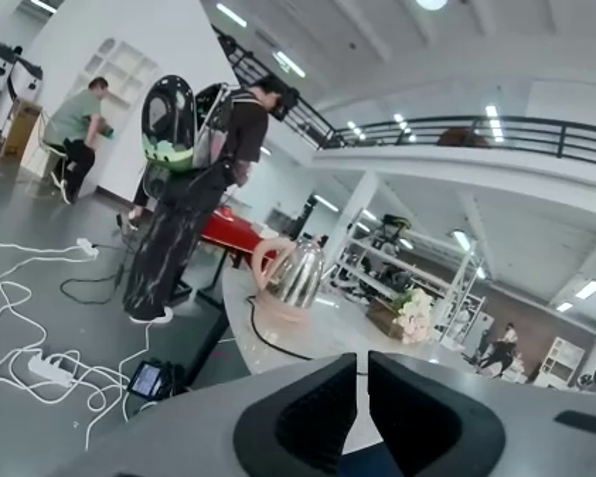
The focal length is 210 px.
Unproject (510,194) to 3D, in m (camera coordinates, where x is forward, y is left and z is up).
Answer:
(1.539, -2.188, 0.510)

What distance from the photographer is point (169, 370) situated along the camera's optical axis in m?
0.538

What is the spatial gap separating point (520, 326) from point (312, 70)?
10.037 m

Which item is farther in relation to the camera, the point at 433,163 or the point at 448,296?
the point at 433,163

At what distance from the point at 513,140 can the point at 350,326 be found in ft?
10.636

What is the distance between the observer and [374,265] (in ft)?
19.483

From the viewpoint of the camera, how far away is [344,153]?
160.82 inches

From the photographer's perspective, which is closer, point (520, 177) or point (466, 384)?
point (466, 384)

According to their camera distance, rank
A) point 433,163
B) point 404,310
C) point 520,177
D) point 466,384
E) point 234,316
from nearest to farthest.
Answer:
point 466,384
point 234,316
point 404,310
point 520,177
point 433,163

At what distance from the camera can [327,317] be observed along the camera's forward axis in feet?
2.256

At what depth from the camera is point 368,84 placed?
482.4 centimetres

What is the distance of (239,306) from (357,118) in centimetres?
732.3

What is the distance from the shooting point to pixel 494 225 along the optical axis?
2733mm

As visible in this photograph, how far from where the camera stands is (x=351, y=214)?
3.354 metres

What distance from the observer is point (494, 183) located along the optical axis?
1.654m

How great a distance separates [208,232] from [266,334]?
1156 mm

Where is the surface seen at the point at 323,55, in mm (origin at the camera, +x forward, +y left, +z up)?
(5181, -435, 5285)

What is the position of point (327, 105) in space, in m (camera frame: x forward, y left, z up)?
(6.148, -0.754, 4.194)

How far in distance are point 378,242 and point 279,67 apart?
6.613 m

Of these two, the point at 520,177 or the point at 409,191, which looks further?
the point at 409,191

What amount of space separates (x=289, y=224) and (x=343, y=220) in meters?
2.929

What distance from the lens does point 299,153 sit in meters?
5.060

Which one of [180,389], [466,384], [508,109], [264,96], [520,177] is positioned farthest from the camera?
[508,109]
